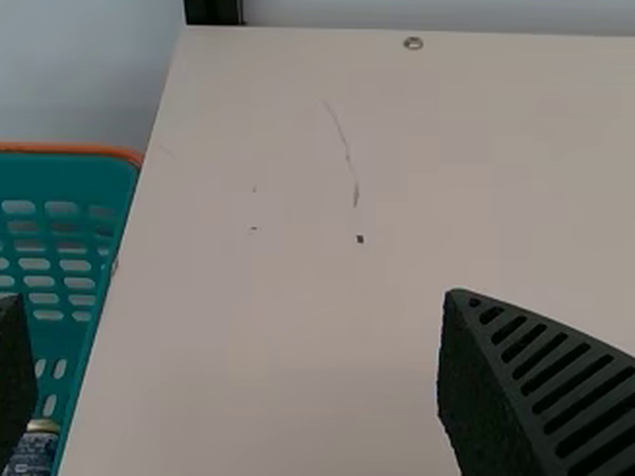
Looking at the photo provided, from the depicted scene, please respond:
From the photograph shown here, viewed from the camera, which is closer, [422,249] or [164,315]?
[164,315]

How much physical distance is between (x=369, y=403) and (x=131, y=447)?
10.7cm

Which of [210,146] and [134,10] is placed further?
[134,10]

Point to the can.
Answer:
(26, 457)

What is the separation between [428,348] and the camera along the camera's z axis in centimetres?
36.0

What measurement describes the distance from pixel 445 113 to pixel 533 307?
0.546 feet

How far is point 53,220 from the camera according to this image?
1.859ft

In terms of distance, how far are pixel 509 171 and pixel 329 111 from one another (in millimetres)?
121

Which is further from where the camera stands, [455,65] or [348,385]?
[455,65]

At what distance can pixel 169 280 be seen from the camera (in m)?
0.386

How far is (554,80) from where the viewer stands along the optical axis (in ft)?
1.739

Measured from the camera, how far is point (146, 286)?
0.383 meters

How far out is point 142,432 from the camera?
32.1 centimetres

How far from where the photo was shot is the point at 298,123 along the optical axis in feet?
1.597

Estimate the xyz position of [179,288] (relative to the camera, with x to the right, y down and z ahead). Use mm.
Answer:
(-70, 26, 383)

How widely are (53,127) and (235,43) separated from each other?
9.26 inches

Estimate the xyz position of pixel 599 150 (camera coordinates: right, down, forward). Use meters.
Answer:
(0.171, -0.052, 0.475)

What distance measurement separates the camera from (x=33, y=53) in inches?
25.46
